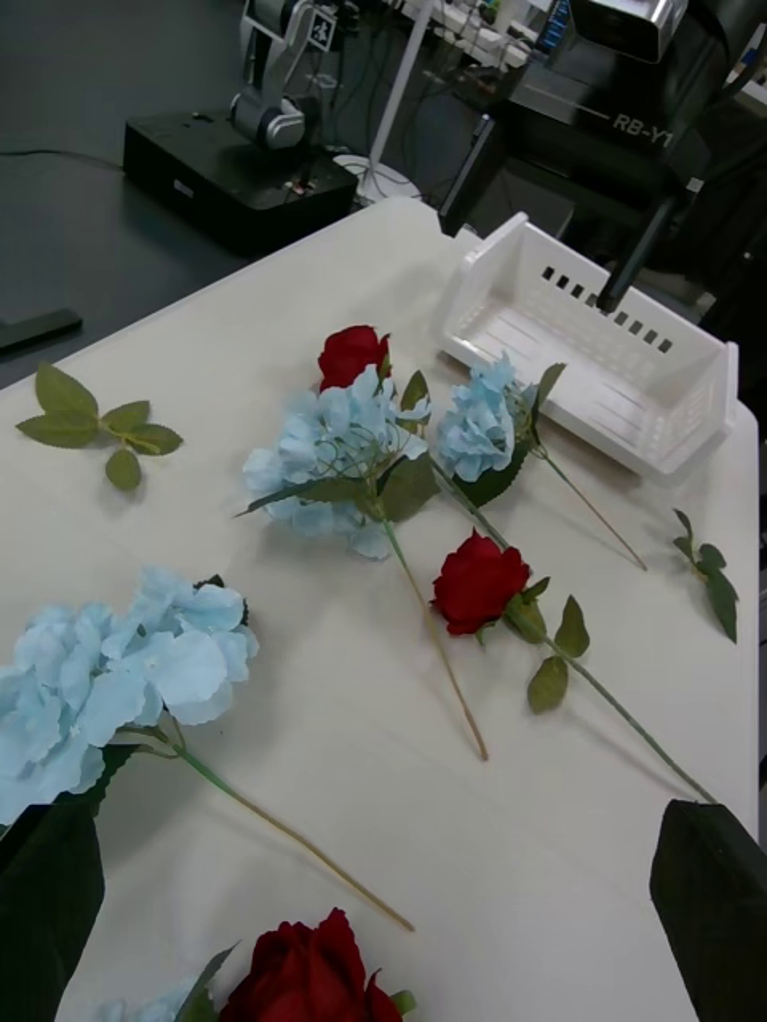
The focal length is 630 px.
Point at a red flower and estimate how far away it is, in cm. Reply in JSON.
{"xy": [344, 356], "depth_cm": 62.5}
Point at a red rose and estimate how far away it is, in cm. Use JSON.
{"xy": [478, 583], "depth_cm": 49.6}
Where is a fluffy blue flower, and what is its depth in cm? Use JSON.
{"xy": [358, 431], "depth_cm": 49.5}
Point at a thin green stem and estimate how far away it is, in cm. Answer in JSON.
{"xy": [432, 629], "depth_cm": 52.2}
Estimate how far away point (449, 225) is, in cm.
35.1
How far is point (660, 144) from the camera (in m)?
0.297
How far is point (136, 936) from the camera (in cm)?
32.8
